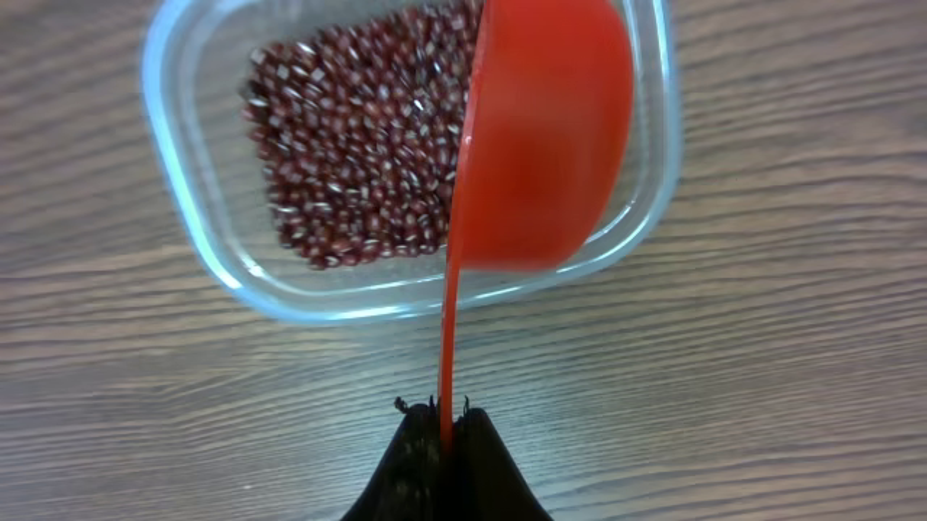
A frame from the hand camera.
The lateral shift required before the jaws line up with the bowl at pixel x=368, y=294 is 3cm left.
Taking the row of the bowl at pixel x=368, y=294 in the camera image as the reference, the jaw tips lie below it.
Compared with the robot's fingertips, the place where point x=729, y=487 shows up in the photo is lower.
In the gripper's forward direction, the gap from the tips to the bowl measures 7cm.
